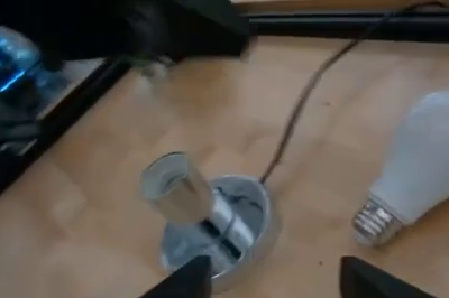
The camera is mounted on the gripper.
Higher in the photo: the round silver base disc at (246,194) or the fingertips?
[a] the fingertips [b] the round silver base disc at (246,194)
[b] the round silver base disc at (246,194)
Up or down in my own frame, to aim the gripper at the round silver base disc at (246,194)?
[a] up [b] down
[b] down
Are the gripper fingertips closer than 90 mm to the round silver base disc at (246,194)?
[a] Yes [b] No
[b] No
